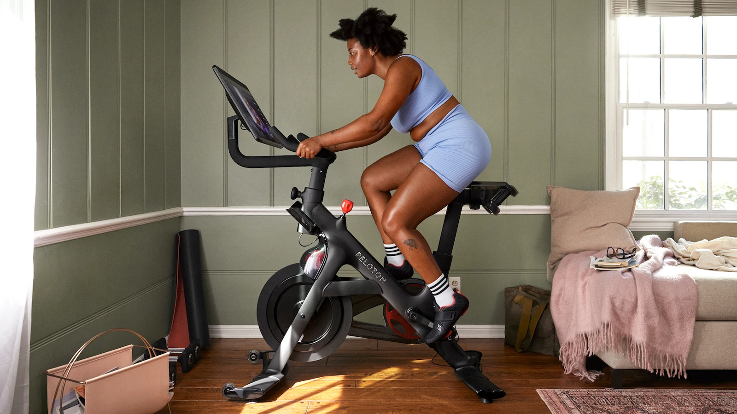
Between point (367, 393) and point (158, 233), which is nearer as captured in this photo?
point (367, 393)

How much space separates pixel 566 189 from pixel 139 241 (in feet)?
7.88

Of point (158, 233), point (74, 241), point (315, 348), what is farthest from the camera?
point (158, 233)

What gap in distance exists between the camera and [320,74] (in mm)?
2809

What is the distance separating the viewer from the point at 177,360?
88.0 inches

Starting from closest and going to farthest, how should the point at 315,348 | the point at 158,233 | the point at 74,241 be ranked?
the point at 74,241
the point at 315,348
the point at 158,233

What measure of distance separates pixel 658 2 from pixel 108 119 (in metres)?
3.22

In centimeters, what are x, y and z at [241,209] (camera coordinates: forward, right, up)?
(279, -79, -2)

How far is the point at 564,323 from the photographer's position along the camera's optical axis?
7.29 ft

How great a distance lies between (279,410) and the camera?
1.83 m

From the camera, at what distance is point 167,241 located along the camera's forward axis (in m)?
2.63

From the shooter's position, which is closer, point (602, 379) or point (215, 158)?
point (602, 379)

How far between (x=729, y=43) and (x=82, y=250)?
387 cm

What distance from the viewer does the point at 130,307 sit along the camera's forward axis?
2.21 m

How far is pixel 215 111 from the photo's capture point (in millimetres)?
2807

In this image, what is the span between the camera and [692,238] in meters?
2.67

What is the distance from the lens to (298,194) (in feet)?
6.63

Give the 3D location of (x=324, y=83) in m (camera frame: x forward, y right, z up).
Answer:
(2.81, -0.27, 0.77)

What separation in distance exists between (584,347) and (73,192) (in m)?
2.27

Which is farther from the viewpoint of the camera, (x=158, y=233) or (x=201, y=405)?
(x=158, y=233)

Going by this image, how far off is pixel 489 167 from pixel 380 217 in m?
1.02

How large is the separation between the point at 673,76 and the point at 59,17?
337cm

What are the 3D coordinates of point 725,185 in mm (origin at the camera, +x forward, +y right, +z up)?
(2961, 2332, 143)
